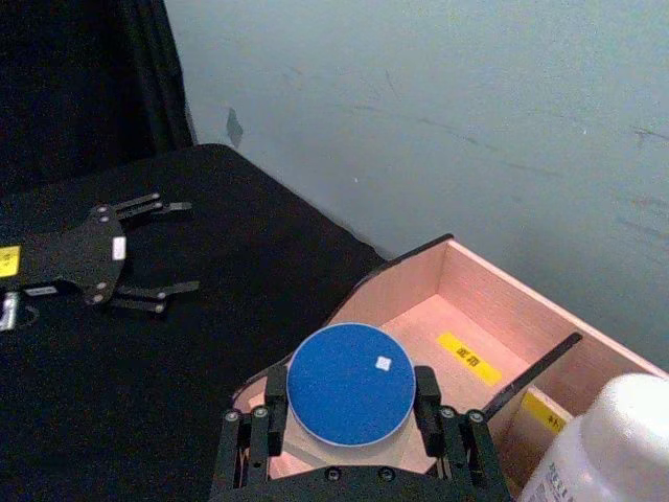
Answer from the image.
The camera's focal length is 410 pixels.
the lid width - 46 mm.
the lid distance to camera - 149 mm.
